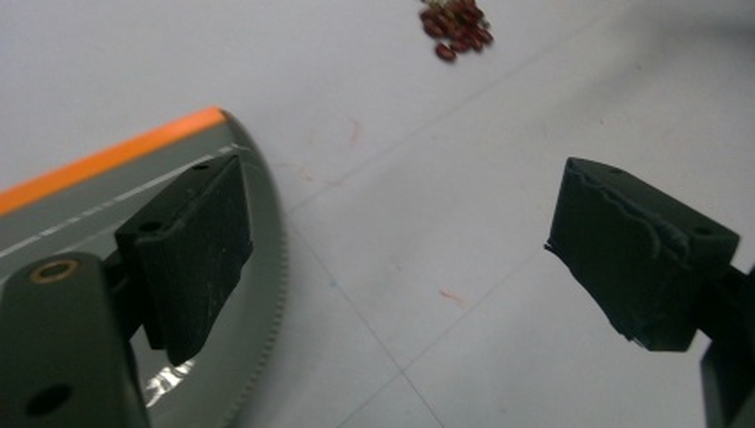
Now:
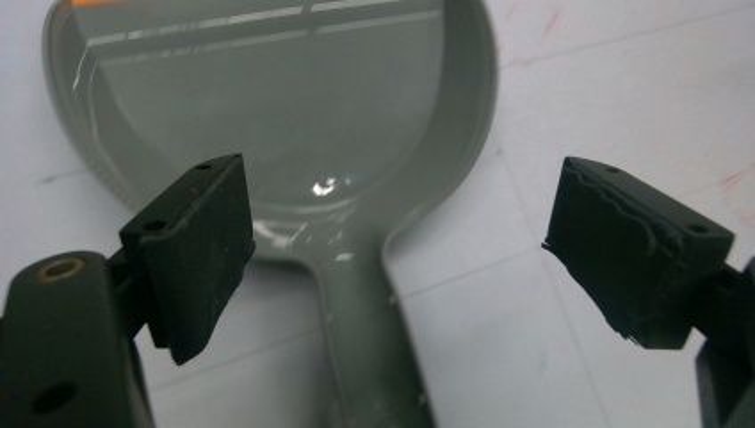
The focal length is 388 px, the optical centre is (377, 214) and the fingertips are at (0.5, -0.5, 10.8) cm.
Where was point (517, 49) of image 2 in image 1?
[327, 172]
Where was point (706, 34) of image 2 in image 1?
[502, 98]
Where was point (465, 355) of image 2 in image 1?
out of view
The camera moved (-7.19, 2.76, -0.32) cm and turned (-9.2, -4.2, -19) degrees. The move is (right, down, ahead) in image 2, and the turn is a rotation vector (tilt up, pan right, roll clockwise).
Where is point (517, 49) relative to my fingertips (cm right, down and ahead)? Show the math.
In image 1: (327, 172)
Lens distortion: small
Without the rotation = (327, 172) rotated by (9.2, 4.2, 19) degrees = (381, 99)
Parallax in x = 381 - 517 = -136 px
Pixels from centre = 381 - 377 = 4 px
Depth = (focal length × move right - pixels from centre × move ahead) / parallax = (388 × (-7.19) - 4 × (-0.32)) / (-136) = (-2789.72 - (-1.28)) / (-136) = -2788.44 / (-136) = 20.5 cm
Right of the camera = (x - centre x) × depth / focal length = (517 - 377) × 20.5 / 388 = 7.4 cm
Down from the camera = (y - centre y) × depth / focal length = (49 - 214) × 20.5 / 388 = -8.7 cm
From the fingertips = (right, down, depth) - fingertips = (7.4, -8.7, 20.5) - (0.5, -0.5, 10.8) = (6.9, -8.2, 9.7) cm
Is that point where the fingertips would close? no
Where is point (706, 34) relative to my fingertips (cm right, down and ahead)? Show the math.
In image 1: (502, 98)
Lens distortion: small
Without the rotation = (502, 98) rotated by (9.2, 4.2, 19) degrees = (587, 80)
Parallax in x = 587 - 706 = -119 px
Pixels from centre = 587 - 377 = 210 px
Depth = (focal length × move right - pixels from centre × move ahead) / parallax = (388 × (-7.19) - 210 × (-0.32)) / (-119) = (-2789.72 - (-67.2)) / (-119) = -2722.52 / (-119) = 22.9 cm
Right of the camera ≈ 19.6 cm
Down from the camera ≈ -10.7 cm
From the fingertips = (right, down, depth) - fingertips = (19.6, -10.7, 22.9) - (0.5, -0.5, 10.8) = (19.1, -10.2, 12.1) cm
Is that point where the fingertips would close? no
